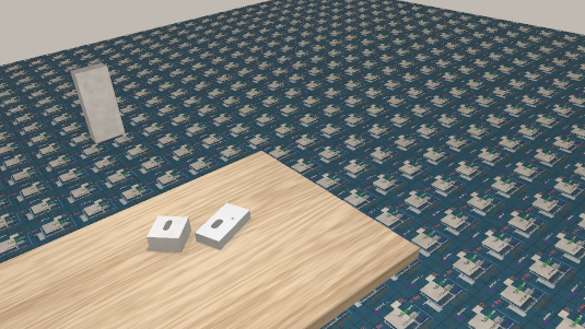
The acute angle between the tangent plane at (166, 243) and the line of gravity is 2°.
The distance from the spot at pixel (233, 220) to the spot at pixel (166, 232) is 13.4 cm.
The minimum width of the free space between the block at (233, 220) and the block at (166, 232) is 2.0 cm.
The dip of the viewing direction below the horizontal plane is 32°.
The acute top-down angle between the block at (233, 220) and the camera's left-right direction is 62°.
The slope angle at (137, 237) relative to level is 0°.
